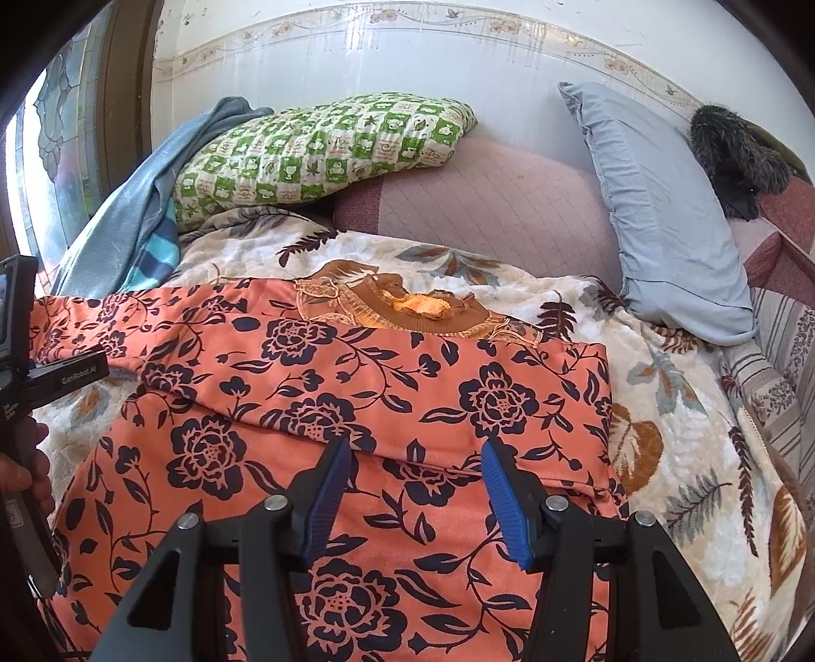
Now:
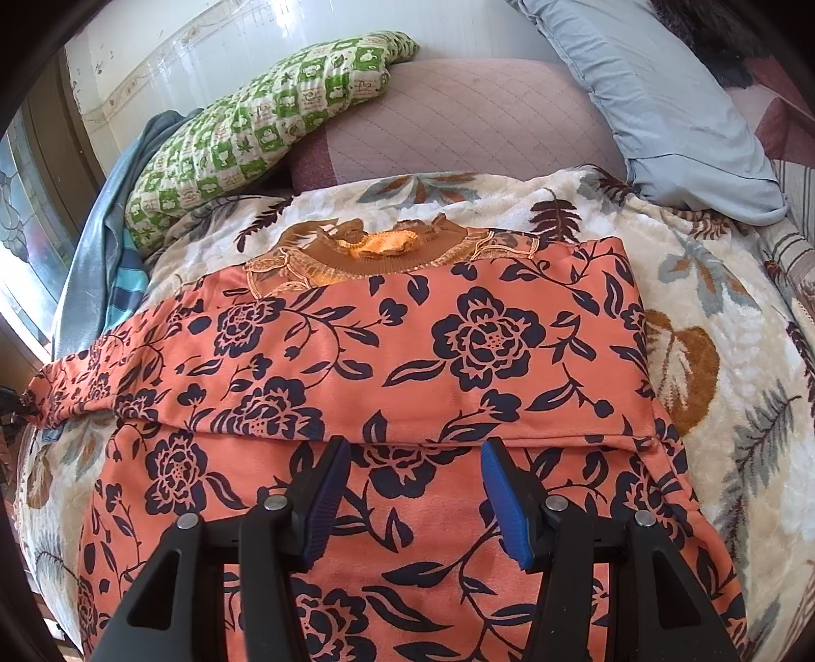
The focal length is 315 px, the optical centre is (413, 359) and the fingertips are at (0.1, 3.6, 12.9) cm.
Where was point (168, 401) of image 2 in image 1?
[209, 385]
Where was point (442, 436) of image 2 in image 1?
[464, 465]
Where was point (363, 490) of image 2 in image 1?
[399, 496]
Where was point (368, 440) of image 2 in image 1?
[409, 459]
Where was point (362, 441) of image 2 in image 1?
[404, 459]
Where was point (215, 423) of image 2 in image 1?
[266, 418]
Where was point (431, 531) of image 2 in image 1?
[448, 532]
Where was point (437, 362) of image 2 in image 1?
[461, 412]
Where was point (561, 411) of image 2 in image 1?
[545, 462]
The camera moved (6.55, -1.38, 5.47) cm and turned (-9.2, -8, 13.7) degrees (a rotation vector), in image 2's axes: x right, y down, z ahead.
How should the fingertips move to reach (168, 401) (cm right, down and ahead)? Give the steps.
Same point in image 1: (209, 385)
Lens distortion: too large to triangulate
Estimated depth ≈ 19.9 cm
Right of the camera ≈ -20.2 cm
Down from the camera ≈ 3.4 cm
From the fingertips = (right, down, depth) - fingertips = (-20.2, 3.4, 19.9) - (0.1, 3.6, 12.9) = (-20.3, -0.2, 7.0) cm
Between the fingers? no
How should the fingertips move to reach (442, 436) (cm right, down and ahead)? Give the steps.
Same point in image 1: (464, 465)
Lens distortion: small
Without the rotation = (464, 465) rotated by (9.2, 8, -13.7) degrees = (525, 394)
Shift in x = 525 - 442 = 83 px
Pixels from centre = 525 - 413 = 112 px
Depth = (focal length * move right - pixels from centre * move ahead) / shift = (315 * 6.55 - 112 * 5.47) / 83 = (2063.25 - 612.64) / 83 = 1450.61 / 83 = 17.5 cm
Right of the camera = (x - centre x) * depth / focal length = (442 - 413) * 17.5 / 315 = 1.6 cm
Down from the camera = (y - centre y) * depth / focal length = (436 - 359) * 17.5 / 315 = 4.3 cm
From the fingertips = (right, down, depth) - fingertips = (1.6, 4.3, 17.5) - (0.1, 3.6, 12.9) = (1.5, 0.7, 4.6) cm
Between the fingers? no
